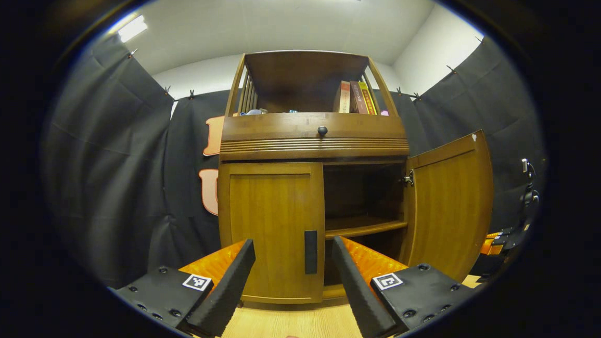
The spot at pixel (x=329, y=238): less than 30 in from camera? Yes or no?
yes

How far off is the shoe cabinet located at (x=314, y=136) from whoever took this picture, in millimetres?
452 mm

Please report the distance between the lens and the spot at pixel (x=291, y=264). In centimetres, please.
38.3 cm

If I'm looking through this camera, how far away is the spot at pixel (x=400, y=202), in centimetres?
48.0 cm

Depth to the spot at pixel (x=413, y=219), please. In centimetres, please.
39.9 cm

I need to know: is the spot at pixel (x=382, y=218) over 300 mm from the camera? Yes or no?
yes

